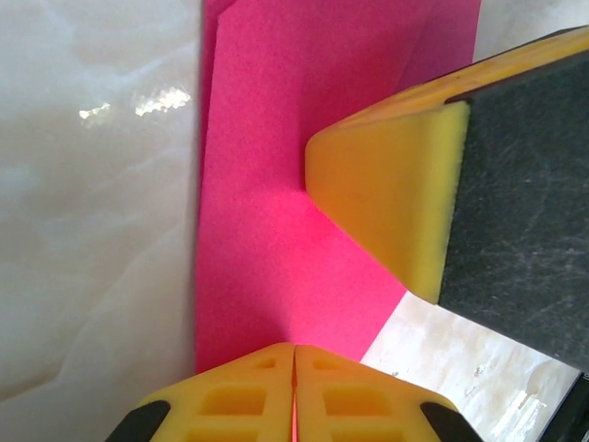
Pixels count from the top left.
| line length the paper plane at pixel (270, 181) to the spot at pixel (263, 74) | 2 centimeters |
| closer to camera (the spot at pixel (318, 211) vs the spot at pixel (536, 377)) | the spot at pixel (318, 211) |
| nearer the camera, the spot at pixel (579, 147) or the paper plane at pixel (270, 181) | the spot at pixel (579, 147) |
| distance from camera to the spot at pixel (178, 204) | 7 centimeters |
| depth diff the spot at pixel (445, 330) - the spot at pixel (79, 185) | 9 centimeters |
| the spot at pixel (263, 74) camera depth | 8 centimeters |
| estimated 3D distance, the spot at pixel (318, 211) to the spot at pixel (579, 147) | 6 centimeters |
| the spot at pixel (178, 204) distance from the spot at pixel (445, 330) | 12 centimeters |
